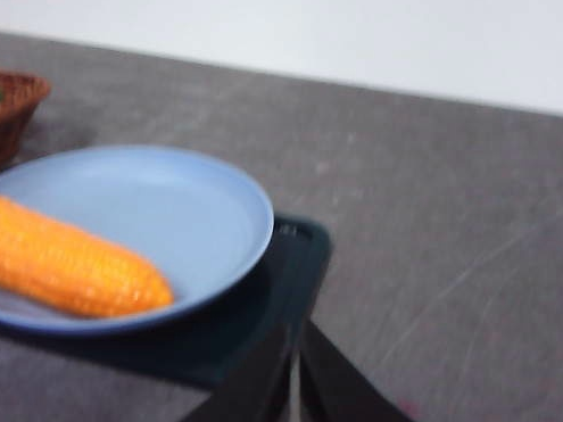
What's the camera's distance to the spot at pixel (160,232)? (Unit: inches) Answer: The spot at pixel (160,232) is at a depth of 14.0 in.
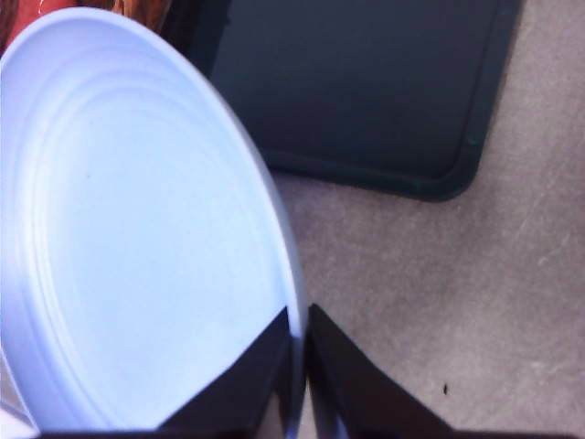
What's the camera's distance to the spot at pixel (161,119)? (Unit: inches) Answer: The spot at pixel (161,119) is at a depth of 5.4 in.
